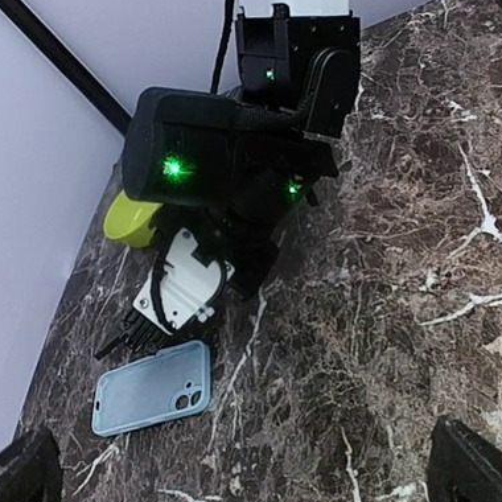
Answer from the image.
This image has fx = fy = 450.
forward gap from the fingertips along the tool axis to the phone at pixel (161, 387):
0.254 metres
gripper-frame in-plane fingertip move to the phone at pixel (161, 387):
left: 0.076 metres, then down: 0.238 metres
